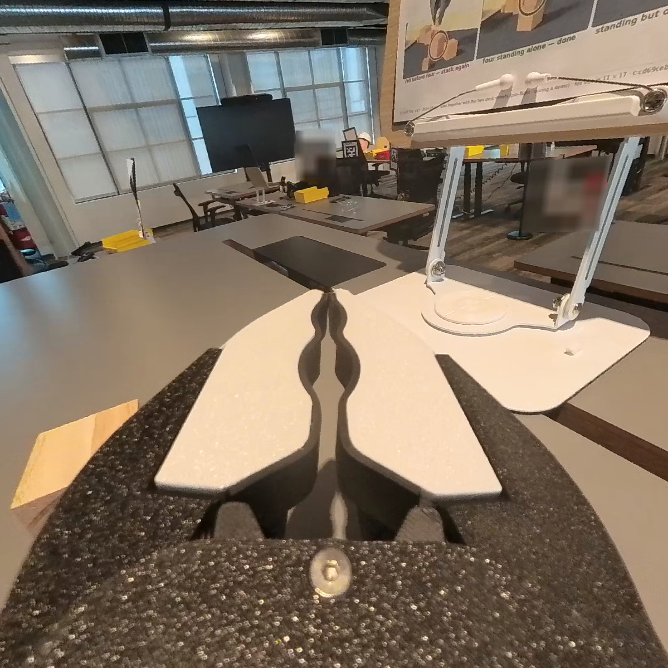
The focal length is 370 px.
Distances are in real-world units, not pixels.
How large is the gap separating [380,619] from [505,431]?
4.3 cm

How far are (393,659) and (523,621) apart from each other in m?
0.017

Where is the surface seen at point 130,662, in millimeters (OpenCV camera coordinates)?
(-23, 37, 43)

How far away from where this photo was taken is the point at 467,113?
1.019 feet

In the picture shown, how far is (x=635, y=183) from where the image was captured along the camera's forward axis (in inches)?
186.39

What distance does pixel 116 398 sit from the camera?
0.303 meters

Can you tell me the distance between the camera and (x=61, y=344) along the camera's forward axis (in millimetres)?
406

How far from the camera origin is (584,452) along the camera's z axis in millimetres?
203

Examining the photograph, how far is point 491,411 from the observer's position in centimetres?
7.9

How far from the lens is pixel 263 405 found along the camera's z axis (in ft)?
0.256

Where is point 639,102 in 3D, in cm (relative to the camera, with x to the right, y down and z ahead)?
(17.2, -13.2, 20.2)

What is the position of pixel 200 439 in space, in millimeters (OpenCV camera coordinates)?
(-26, 20, 71)

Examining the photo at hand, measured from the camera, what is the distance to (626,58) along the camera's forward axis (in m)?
0.214

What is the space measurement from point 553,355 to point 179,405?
10.74 inches

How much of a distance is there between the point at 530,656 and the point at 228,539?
0.041 m

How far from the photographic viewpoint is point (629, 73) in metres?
0.214
